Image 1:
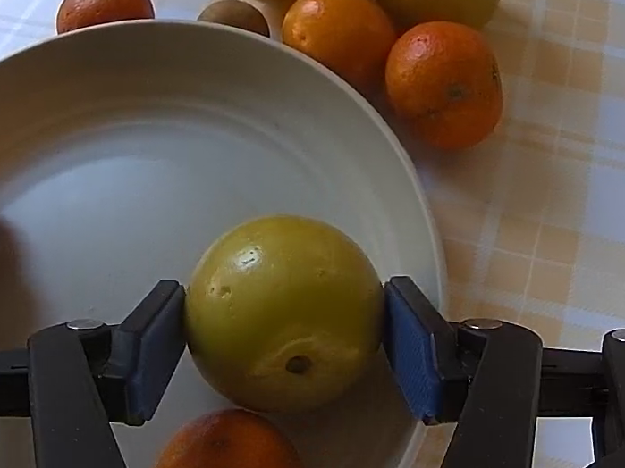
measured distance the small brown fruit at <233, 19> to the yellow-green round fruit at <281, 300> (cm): 13
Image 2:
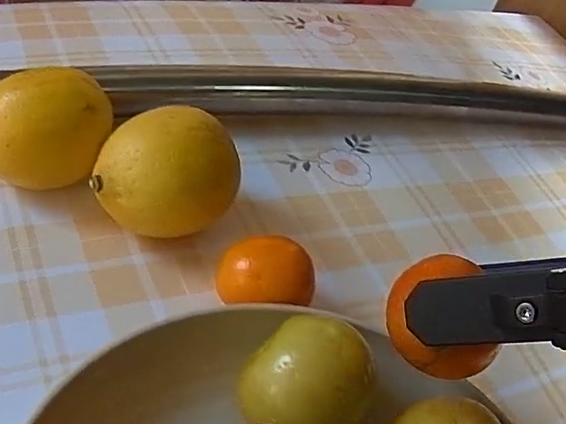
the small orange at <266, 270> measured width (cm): 3
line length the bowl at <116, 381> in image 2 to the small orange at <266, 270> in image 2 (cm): 7
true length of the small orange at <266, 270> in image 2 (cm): 4
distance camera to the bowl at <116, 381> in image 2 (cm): 22
